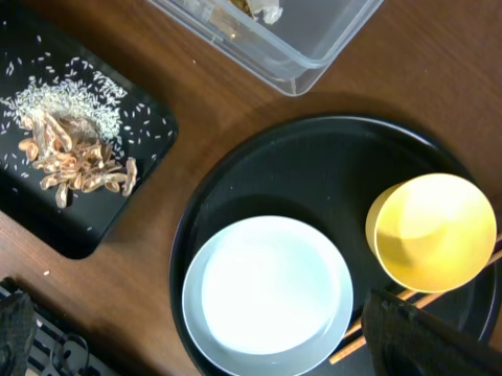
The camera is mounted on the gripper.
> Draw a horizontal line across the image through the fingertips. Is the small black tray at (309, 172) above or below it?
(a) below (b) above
(b) above
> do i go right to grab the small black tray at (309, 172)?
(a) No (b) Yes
(b) Yes
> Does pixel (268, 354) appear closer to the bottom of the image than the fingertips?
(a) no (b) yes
(b) yes
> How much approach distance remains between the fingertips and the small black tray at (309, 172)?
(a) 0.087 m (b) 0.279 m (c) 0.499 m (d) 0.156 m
(b) 0.279 m
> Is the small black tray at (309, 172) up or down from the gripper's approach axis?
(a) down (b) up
(a) down
